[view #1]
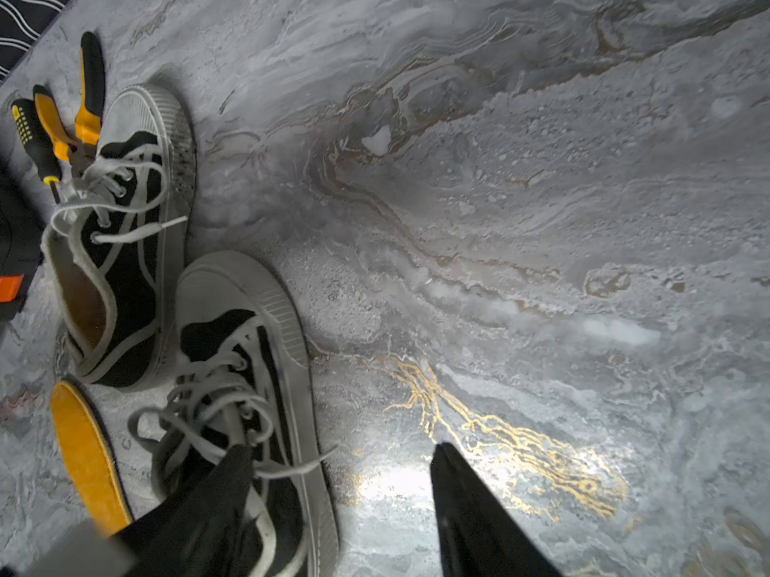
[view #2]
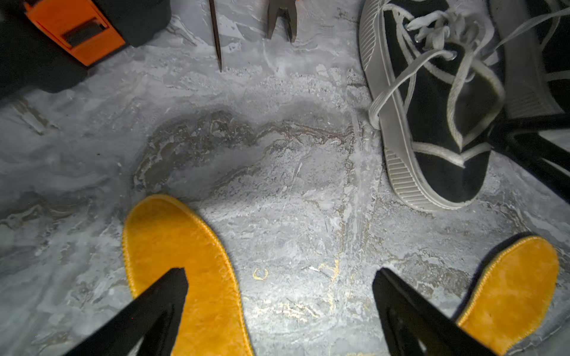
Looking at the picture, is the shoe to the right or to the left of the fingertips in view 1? Left.
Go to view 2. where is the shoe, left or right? Right.
